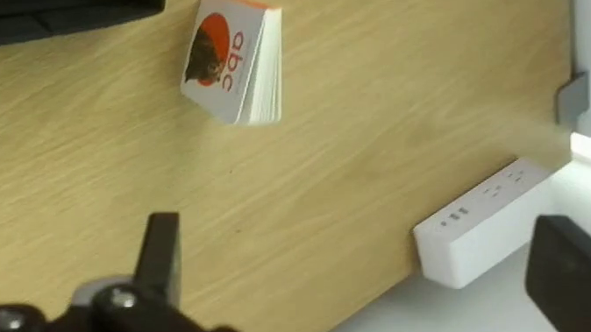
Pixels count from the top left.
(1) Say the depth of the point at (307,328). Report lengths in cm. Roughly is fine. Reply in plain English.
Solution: In this image, the depth of the point at (307,328) is roughly 77 centimeters.
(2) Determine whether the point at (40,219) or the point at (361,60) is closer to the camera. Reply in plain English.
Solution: For the point at (40,219) versus the point at (361,60), closer to the camera is the point at (40,219).
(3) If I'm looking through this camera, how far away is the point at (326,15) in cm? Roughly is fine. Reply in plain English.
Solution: Relative to the camera, the point at (326,15) sits at a depth of 61 centimeters.
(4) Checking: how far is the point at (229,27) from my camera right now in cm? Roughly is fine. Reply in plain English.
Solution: The z-distance from the camera to the point at (229,27) is 50 centimeters.
